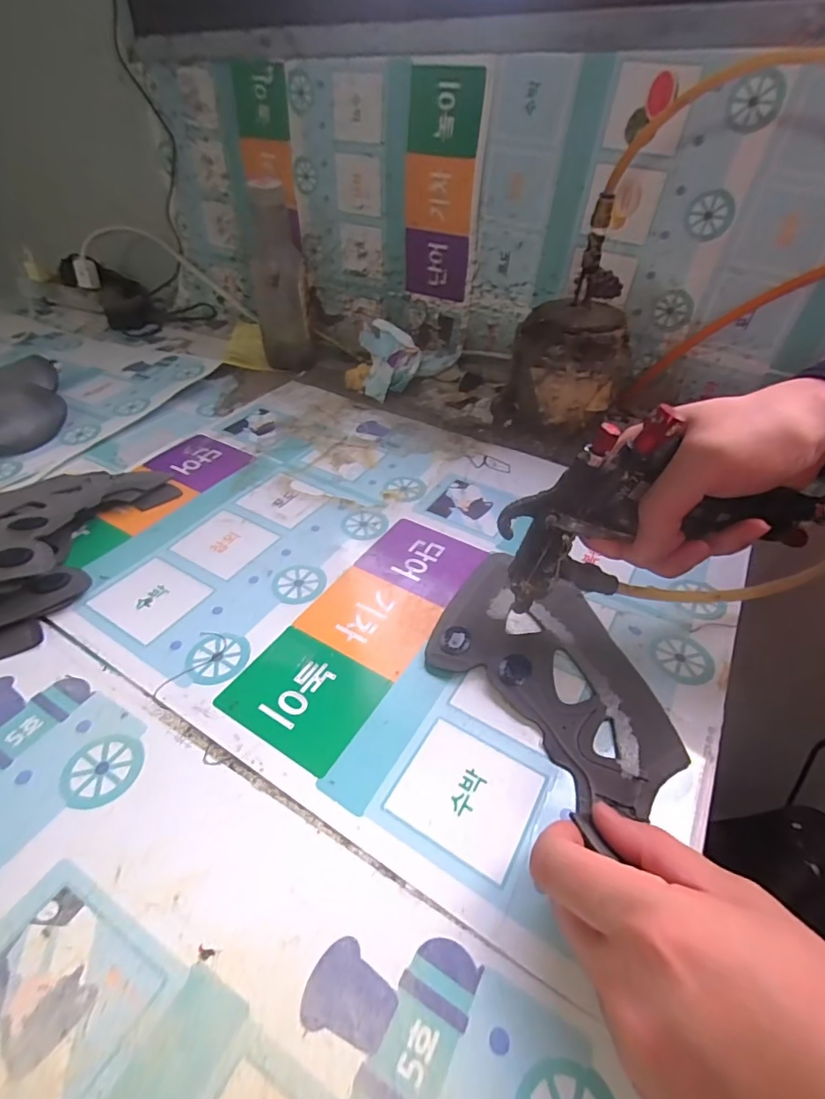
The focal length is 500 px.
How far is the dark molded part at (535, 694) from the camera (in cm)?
32.3
